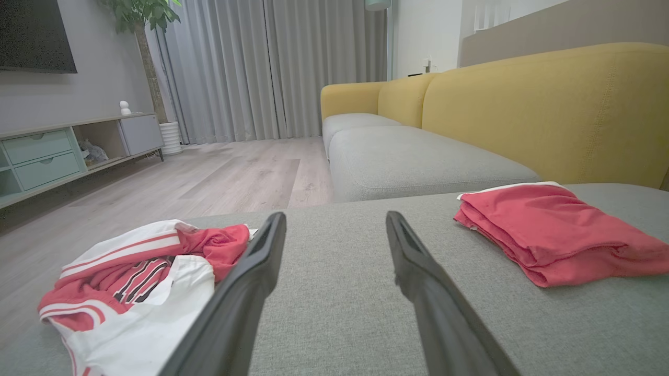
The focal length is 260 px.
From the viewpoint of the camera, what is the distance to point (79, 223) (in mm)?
1336

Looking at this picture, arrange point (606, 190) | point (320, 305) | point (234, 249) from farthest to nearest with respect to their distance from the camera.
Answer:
point (606, 190) → point (234, 249) → point (320, 305)

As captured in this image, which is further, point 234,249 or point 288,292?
point 234,249

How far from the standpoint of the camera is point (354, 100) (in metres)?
2.77

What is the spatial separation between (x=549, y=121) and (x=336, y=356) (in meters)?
0.89

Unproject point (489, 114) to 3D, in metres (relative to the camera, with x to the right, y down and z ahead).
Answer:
(0.610, -0.334, 0.991)

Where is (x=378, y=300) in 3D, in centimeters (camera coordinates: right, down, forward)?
(4.2, 9.8, 24.5)

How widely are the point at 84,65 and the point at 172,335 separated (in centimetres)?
306.8

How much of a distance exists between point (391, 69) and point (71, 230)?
343.3cm

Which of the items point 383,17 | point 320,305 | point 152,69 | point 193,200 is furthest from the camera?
point 383,17

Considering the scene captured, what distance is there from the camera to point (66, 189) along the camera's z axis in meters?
1.92

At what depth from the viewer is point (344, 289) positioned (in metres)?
0.26

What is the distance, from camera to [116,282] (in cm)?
25.8

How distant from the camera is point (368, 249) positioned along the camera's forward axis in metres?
0.32

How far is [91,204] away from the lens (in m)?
1.59

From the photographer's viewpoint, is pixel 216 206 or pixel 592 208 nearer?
pixel 592 208

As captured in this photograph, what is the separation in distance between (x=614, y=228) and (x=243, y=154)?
2854mm

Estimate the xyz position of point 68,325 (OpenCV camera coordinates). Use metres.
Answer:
(-0.240, 0.114, 0.216)

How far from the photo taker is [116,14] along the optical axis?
2369mm

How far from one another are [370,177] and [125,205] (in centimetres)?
163.5

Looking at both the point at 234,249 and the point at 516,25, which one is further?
the point at 516,25

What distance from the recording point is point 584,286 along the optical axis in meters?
0.24

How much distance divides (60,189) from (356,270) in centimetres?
275.1
